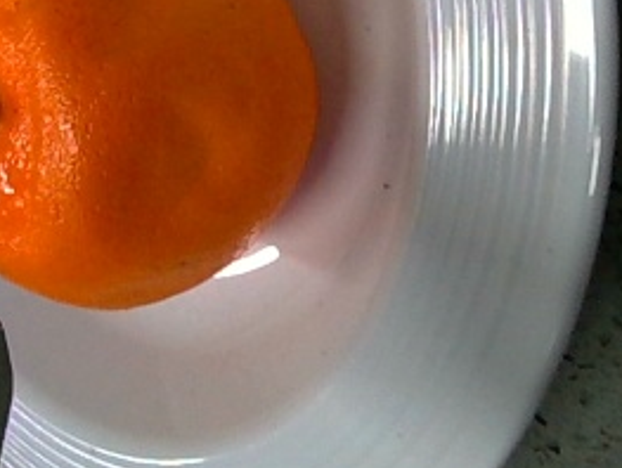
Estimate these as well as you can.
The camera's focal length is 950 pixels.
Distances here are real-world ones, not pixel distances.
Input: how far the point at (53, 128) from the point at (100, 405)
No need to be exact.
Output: 9 cm.
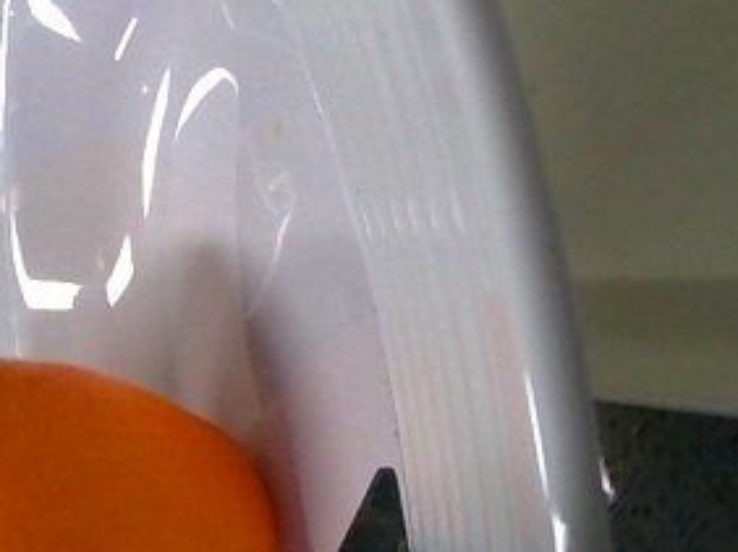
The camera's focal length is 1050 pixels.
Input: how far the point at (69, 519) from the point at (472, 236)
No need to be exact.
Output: 9 cm.
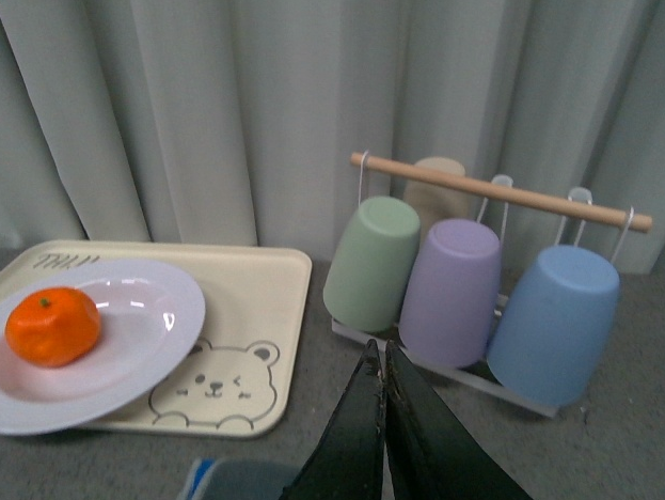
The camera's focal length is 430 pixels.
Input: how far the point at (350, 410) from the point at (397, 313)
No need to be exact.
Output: 31 cm.
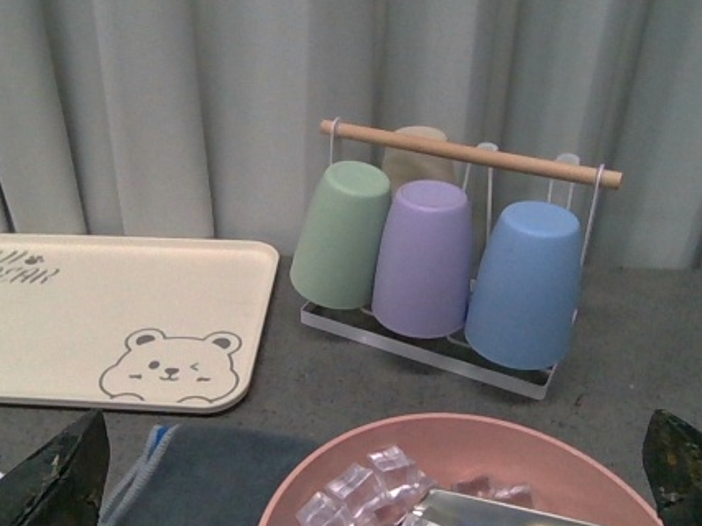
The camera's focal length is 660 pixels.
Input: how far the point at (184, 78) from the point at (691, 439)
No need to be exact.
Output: 61 cm.
